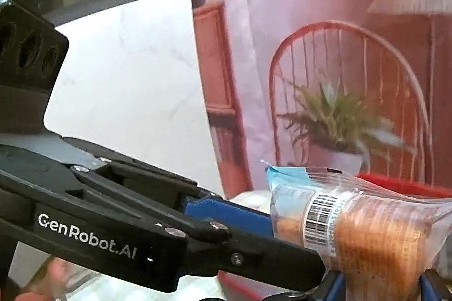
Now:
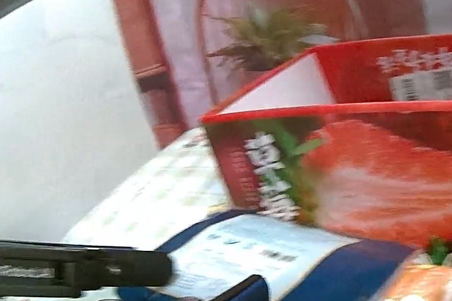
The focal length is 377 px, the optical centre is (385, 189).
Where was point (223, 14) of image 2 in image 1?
[295, 79]
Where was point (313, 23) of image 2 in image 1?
[380, 117]
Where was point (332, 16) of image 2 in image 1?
[401, 116]
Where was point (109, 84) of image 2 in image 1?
[181, 106]
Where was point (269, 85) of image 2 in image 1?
hidden
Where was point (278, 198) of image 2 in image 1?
out of view
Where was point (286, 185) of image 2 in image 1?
out of view
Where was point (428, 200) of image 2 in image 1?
out of view
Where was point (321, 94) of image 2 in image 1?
hidden
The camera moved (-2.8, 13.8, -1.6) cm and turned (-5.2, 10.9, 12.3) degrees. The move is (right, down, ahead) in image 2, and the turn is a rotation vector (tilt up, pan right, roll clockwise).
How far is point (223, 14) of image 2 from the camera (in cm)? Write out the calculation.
Same point in image 1: (295, 79)
Lens distortion: too large to triangulate
Estimated depth: about 67.3 cm
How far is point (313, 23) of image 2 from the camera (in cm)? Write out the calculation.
Same point in image 1: (380, 117)
Lens distortion: too large to triangulate
Estimated depth: about 63.0 cm
